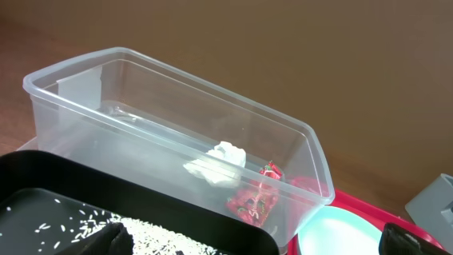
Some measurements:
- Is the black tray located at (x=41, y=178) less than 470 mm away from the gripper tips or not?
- yep
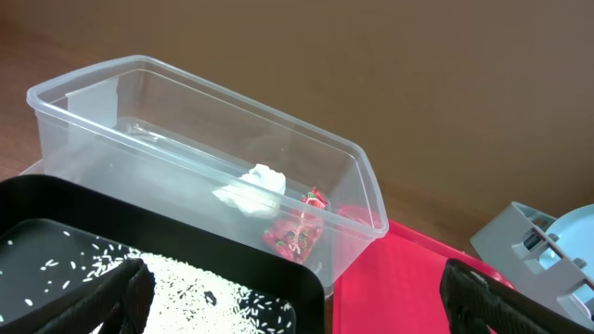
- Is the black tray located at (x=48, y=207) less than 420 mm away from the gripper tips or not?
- yep
